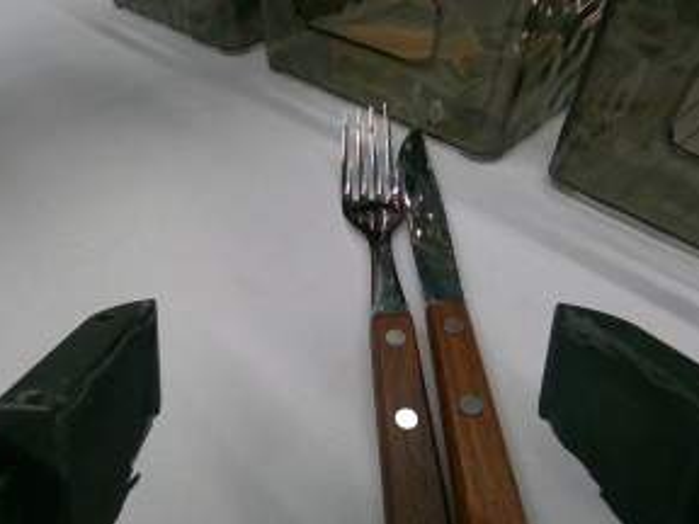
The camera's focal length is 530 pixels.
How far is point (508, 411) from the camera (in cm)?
14.6
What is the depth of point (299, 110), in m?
0.27
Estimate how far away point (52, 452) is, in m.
0.06
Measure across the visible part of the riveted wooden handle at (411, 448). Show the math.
True size ≈ 1.4 cm
Edge pixels: (379, 451), (434, 446)
Apparent size = sqrt((434 - 379)^2 + (451 - 446)^2) = 55 px
